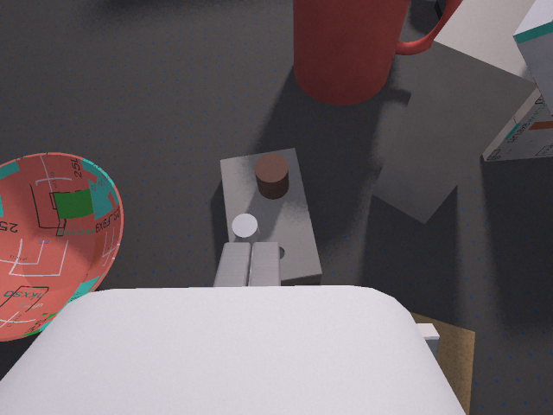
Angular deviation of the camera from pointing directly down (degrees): 25
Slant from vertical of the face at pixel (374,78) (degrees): 0
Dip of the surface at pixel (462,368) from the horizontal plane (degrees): 9
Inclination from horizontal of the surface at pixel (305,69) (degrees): 90
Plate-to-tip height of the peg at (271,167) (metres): 0.024
